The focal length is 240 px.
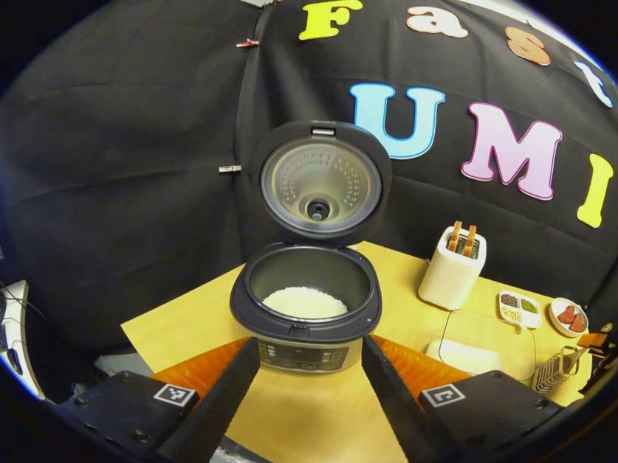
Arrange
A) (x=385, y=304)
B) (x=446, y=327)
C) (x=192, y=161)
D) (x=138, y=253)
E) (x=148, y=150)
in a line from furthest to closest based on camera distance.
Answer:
1. (x=192, y=161)
2. (x=138, y=253)
3. (x=148, y=150)
4. (x=385, y=304)
5. (x=446, y=327)

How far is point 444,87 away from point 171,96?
95.4cm

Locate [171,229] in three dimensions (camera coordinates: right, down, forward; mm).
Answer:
(-554, -9, 839)

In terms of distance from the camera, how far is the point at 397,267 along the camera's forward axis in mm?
694

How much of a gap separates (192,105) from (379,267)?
3.158ft

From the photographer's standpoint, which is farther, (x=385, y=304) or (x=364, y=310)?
(x=385, y=304)

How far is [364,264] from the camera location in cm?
41.0

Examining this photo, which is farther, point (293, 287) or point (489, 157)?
point (489, 157)

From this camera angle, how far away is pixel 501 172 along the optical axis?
540 mm

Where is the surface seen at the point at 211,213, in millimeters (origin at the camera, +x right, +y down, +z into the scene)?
(-431, -91, 978)

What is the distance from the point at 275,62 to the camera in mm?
764

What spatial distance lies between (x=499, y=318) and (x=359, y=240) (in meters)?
0.477

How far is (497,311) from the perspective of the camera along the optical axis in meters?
0.461

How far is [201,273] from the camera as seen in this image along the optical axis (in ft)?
3.340

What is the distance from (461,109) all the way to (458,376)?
0.813m

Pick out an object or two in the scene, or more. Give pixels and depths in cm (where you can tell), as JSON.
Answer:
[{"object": "bench", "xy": [307, 420]}, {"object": "rice cooker", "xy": [307, 310], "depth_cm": 41.5}]

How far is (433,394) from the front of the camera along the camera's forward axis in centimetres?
6.1

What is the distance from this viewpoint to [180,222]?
86.3 centimetres
